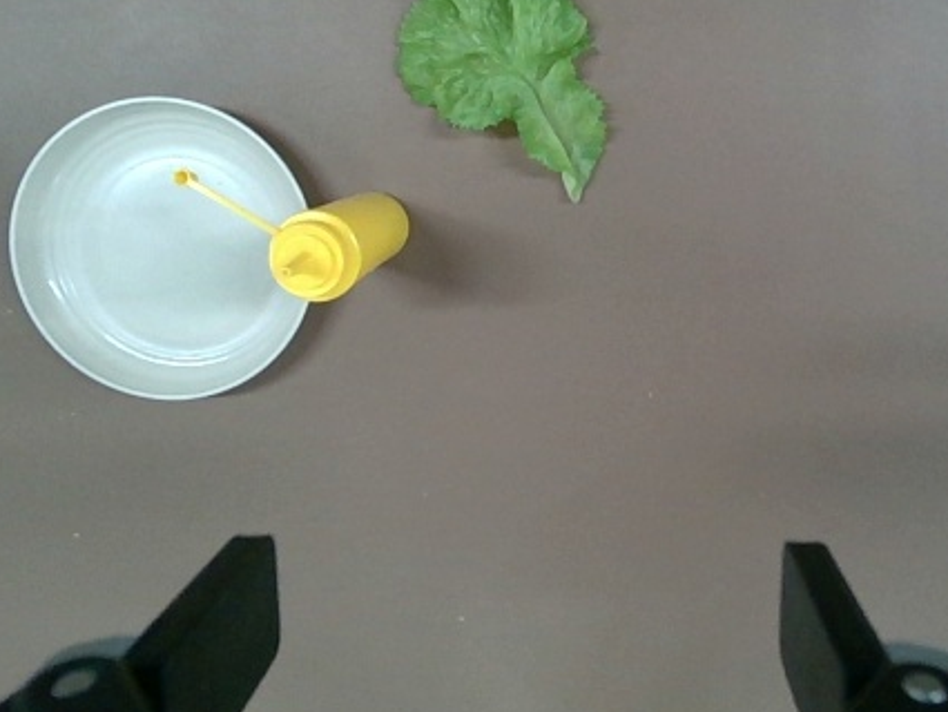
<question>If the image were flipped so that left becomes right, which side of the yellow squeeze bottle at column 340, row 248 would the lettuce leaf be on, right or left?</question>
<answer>left</answer>
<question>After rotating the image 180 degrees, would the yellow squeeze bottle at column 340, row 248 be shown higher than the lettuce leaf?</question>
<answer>yes</answer>
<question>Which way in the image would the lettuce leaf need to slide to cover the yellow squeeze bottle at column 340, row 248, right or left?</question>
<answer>left</answer>
